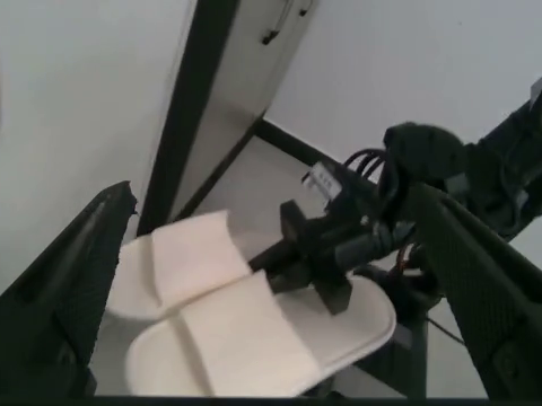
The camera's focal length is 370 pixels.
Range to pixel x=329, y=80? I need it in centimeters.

106.3 cm

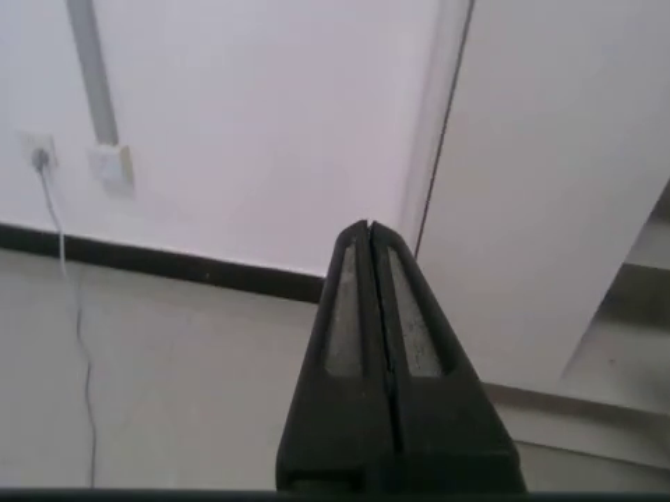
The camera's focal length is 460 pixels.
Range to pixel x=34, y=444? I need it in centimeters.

61.8 cm

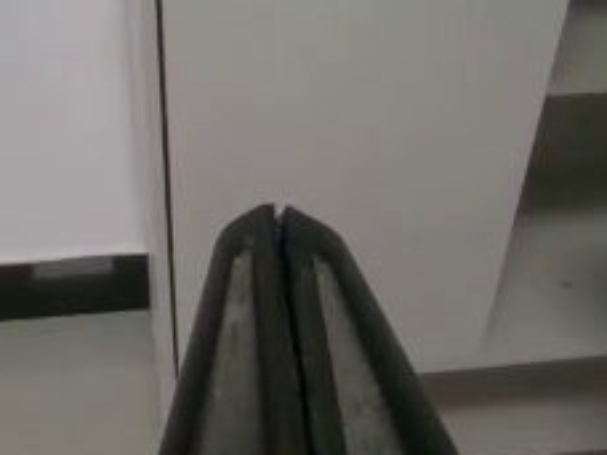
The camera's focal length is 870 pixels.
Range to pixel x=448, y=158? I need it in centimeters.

51.0 cm

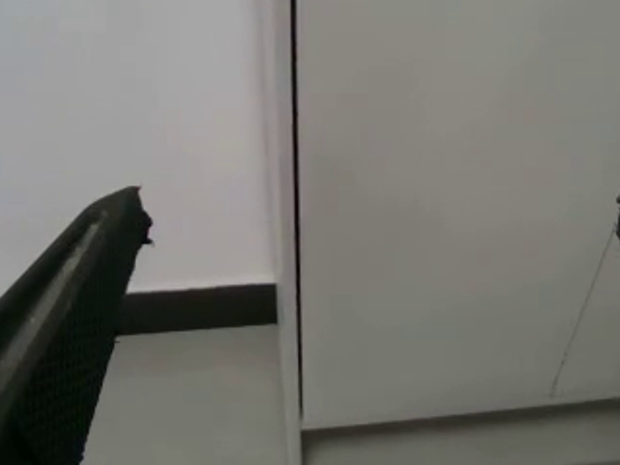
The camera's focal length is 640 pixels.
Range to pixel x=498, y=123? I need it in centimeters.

34.6 cm

